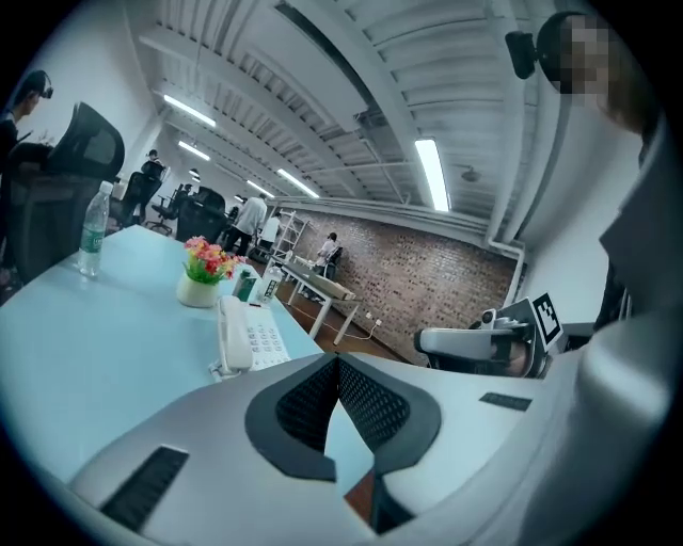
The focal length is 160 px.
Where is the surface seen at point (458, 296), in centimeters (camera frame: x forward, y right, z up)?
(237.1, 202.2, -45.5)

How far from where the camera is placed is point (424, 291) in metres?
2.75

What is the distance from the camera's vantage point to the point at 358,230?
4008 mm

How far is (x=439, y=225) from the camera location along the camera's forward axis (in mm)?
2673

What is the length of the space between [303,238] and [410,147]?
164.81 inches

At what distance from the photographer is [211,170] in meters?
3.64

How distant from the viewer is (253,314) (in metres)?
0.41

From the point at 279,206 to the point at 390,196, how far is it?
4.13 meters

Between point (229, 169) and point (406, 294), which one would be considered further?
point (229, 169)

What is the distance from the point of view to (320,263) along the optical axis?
369.7 centimetres

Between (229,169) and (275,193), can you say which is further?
(275,193)

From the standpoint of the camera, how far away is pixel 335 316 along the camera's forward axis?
332.7 centimetres

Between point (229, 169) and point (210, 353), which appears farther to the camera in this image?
point (229, 169)

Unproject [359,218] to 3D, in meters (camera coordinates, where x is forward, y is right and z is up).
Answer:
(4.092, 0.519, 1.368)

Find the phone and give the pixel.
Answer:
[242, 335]

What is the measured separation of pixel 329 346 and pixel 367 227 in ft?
9.44

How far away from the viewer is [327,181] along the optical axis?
12.997ft

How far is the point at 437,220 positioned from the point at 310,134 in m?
2.65
